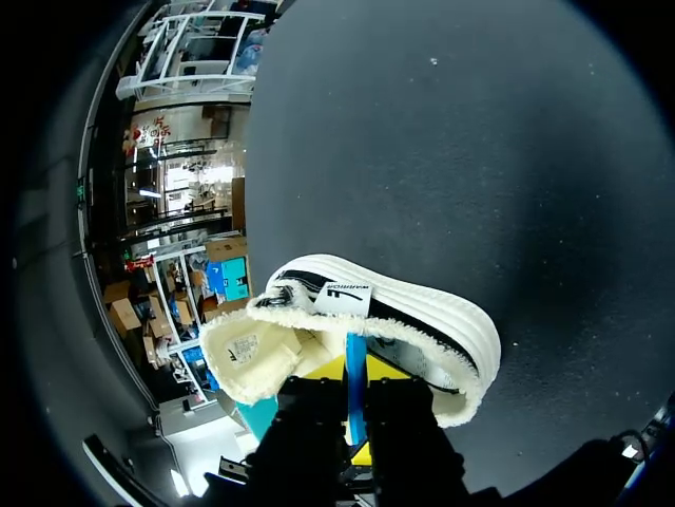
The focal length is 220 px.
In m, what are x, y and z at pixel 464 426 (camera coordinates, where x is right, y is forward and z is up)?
(0.096, 0.137, -0.133)

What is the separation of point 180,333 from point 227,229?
1.441 meters

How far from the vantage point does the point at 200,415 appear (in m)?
2.198

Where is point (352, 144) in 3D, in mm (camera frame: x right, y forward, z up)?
(0, 170, 109)

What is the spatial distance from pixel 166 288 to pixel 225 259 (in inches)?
59.03

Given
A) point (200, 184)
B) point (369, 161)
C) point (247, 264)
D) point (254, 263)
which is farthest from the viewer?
point (200, 184)

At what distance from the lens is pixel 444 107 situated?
0.339 ft

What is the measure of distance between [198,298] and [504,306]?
298.1 cm

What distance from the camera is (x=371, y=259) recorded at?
0.184m

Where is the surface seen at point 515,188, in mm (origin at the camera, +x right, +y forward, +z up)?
(87, 89, 43)

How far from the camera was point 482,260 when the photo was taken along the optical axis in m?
0.114

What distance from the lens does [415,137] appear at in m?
0.127

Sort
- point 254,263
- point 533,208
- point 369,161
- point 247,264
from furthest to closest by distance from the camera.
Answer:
1. point 247,264
2. point 254,263
3. point 369,161
4. point 533,208

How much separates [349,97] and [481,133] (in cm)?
12.8

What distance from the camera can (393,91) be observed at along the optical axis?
0.125m

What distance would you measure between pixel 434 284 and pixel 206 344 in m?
0.169

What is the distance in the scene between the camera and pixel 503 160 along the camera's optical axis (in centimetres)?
8.9

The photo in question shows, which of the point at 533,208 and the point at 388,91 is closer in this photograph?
the point at 533,208

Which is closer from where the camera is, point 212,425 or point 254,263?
point 254,263

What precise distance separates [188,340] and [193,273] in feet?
2.869

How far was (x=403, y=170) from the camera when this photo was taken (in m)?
0.141

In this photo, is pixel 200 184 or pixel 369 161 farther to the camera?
pixel 200 184

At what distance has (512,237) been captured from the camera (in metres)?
0.097
